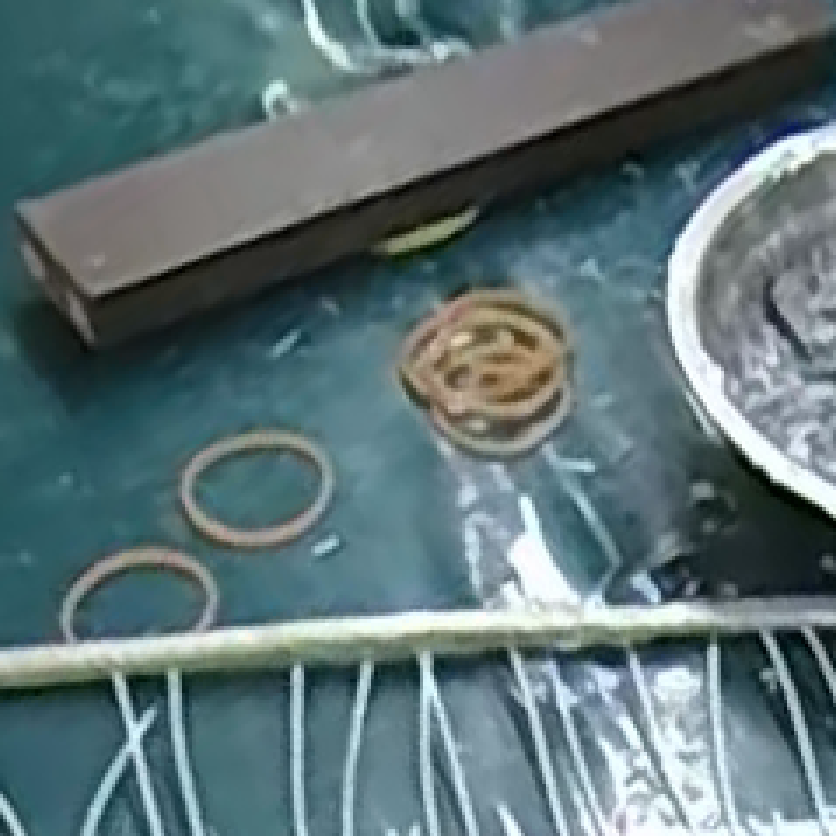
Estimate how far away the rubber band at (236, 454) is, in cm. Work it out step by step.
Opposite edges: (177, 489), (335, 489)
Physical size: about 3.1 cm
Size in the image = 335 - 177 = 158 px
Focal length: about 2200 px
Depth = focal length * physical size / size in the image = 2200 * 3.1 / 158 = 43.2 cm
